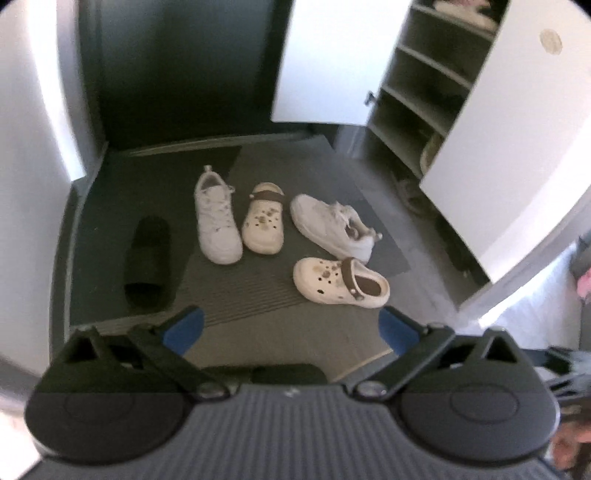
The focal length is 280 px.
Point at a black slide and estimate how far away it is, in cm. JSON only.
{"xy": [148, 262], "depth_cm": 57.4}
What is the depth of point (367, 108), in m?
0.919
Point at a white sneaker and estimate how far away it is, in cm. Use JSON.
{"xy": [216, 222], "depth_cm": 66.8}
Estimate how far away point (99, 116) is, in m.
0.671
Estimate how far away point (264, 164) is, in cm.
96.4
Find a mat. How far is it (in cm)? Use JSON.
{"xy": [259, 292], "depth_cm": 65.7}
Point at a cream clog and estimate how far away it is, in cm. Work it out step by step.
Location: (263, 223)
Opposite edges: (245, 218), (282, 218)
Apparent span = 282 − 245 = 37 px
Physical span ≈ 10.1 cm
Depth = focal length × physical span ÷ apparent span = 280 × 10.1 ÷ 37 = 76.4 cm
